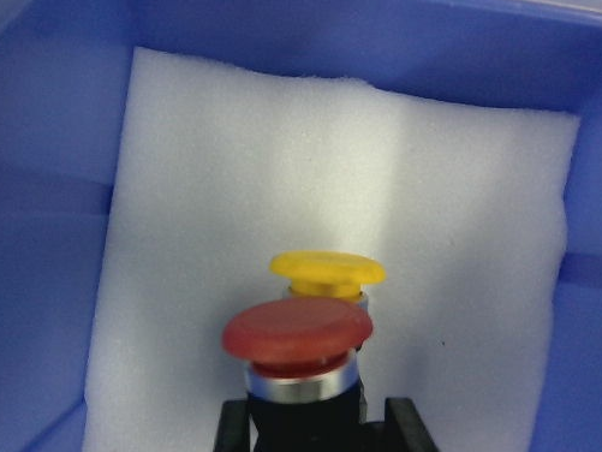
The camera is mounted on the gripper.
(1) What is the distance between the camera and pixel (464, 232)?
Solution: 21.5 centimetres
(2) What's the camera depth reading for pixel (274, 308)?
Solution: 16.2 centimetres
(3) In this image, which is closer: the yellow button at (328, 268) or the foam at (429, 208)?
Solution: the yellow button
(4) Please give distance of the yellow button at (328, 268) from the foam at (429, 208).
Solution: 6.0 centimetres
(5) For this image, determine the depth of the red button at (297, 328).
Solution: 14.6 centimetres
